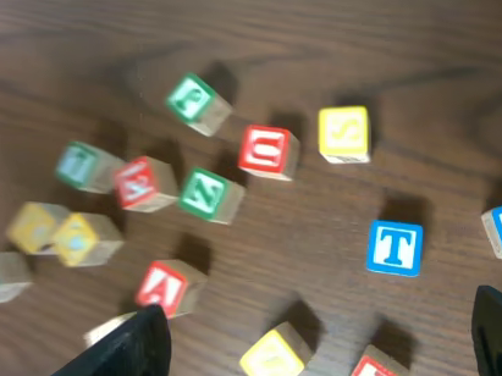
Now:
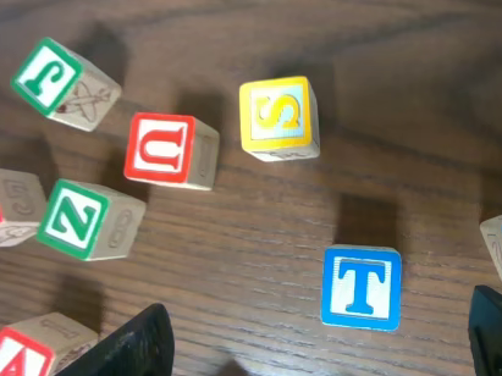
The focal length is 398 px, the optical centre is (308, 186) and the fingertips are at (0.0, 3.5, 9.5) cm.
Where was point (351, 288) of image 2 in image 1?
[388, 247]
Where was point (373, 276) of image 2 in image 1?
[403, 240]
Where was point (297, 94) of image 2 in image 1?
[359, 118]
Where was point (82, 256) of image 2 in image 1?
[208, 218]
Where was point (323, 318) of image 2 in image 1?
[367, 266]
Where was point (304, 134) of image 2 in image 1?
[362, 146]
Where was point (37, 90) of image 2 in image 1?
[183, 107]
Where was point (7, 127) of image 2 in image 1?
[151, 131]
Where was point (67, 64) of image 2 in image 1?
[204, 90]
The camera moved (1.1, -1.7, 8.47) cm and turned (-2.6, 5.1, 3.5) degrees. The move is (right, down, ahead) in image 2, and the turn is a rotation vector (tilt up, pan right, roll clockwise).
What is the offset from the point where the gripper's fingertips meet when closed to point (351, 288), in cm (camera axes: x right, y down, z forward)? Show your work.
Same point in image 1: (388, 247)
Lens distortion: small
Corrected for the turn = (388, 247) rotated by (2.6, -5.1, -3.5) degrees = (354, 224)
Shift in y = 224 - 288 = -64 px
Pixels from centre = 224 - 186 = 38 px
Depth = (focal length · move down - pixels from centre · move ahead) / shift = (398 · (-1.7) - 38 · 8.47) / (-64) = (-676.6 - 321.86) / (-64) = -998.46 / (-64) = 15.6 cm
Right of the camera = (x - centre x) · depth / focal length = (351 - 308) · 15.6 / 398 = 1.7 cm
Down from the camera = (y - centre y) · depth / focal length = (288 - 186) · 15.6 / 398 = 4.0 cm
From the fingertips = (right, down, depth) - fingertips = (1.7, 4.0, 15.6) - (0.0, 3.5, 9.5) = (1.7, 0.5, 6.1) cm
If I closed now, would that point be between the fingertips? no
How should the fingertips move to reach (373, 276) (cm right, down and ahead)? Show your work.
Same point in image 1: (403, 240)
Lens distortion: small
Corrected for the turn = (403, 240) rotated by (2.6, -5.1, -3.5) degrees = (368, 216)
Shift in y = 216 - 276 = -60 px
Pixels from centre = 216 - 186 = 30 px
Depth = (focal length · move down - pixels from centre · move ahead) / shift = (398 · (-1.7) - 30 · 8.47) / (-60) = (-676.6 - 254.1) / (-60) = -930.7 / (-60) = 15.5 cm
Right of the camera = (x - centre x) · depth / focal length = (373 - 308) · 15.5 / 398 = 2.5 cm
Down from the camera = (y - centre y) · depth / focal length = (276 - 186) · 15.5 / 398 = 3.5 cm
From the fingertips = (right, down, depth) - fingertips = (2.5, 3.5, 15.5) - (0.0, 3.5, 9.5) = (2.5, 0.0, 6.0) cm
If I closed now, would that point be between the fingertips? no
